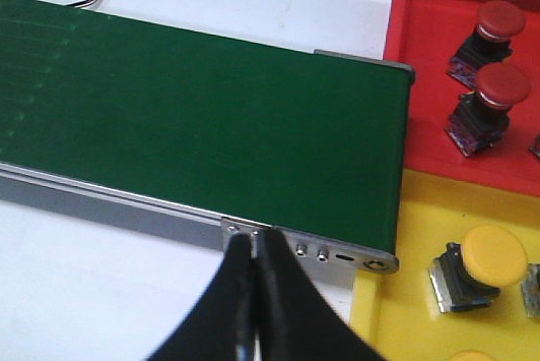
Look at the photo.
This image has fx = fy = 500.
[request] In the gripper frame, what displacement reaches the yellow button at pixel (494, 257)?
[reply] right by 0.137 m, down by 0.100 m, forward by 0.154 m
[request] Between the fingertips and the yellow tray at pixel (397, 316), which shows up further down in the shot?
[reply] the yellow tray at pixel (397, 316)
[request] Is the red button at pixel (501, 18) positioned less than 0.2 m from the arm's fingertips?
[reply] no
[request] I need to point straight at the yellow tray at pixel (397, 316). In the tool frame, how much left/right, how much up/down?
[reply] right by 0.096 m, down by 0.170 m
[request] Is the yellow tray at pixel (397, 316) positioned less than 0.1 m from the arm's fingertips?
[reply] no
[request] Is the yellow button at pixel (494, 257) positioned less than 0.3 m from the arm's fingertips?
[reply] yes
